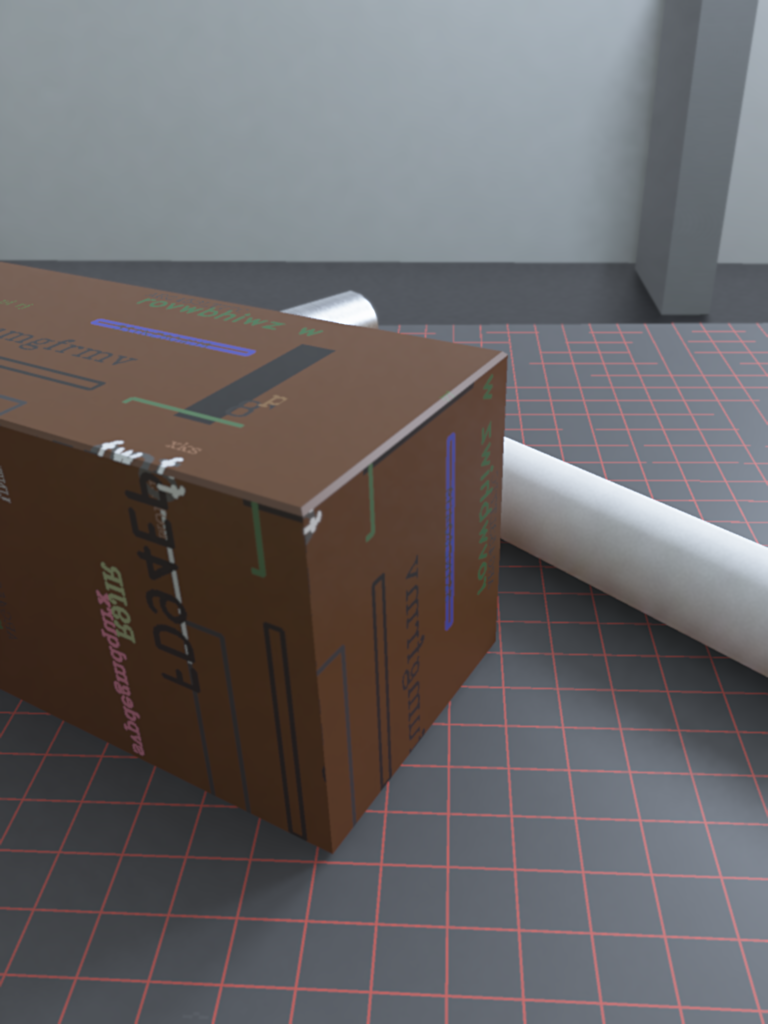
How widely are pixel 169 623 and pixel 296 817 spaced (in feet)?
0.136

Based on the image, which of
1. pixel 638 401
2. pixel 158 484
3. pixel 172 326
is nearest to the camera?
pixel 158 484

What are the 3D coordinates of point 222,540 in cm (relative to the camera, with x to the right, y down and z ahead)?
(-2.4, 0.4, 13.7)

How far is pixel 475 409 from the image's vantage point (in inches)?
6.60

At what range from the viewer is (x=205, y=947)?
0.485 ft

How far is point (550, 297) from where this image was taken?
278.7 centimetres

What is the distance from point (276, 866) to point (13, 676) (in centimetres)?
7.4

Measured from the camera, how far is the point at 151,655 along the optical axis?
0.533ft

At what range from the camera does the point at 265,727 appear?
15.4 cm

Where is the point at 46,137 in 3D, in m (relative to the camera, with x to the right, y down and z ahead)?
(-1.140, -1.265, 3.096)

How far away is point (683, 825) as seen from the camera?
16.6cm

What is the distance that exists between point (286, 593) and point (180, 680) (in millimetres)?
38

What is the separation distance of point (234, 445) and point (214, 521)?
14mm

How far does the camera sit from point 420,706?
7.09 inches

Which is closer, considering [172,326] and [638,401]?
[172,326]

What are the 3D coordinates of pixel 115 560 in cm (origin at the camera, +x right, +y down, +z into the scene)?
(-4.5, 0.8, 15.4)

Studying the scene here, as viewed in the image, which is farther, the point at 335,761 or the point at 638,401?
the point at 638,401

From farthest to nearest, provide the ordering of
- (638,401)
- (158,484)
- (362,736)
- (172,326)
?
(638,401) > (172,326) > (362,736) > (158,484)

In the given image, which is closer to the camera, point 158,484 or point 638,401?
point 158,484

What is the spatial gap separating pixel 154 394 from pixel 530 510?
0.102m

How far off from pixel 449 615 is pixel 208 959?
0.074 meters

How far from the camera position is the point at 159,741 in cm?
17.5

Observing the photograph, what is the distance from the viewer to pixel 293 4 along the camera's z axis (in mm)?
2801
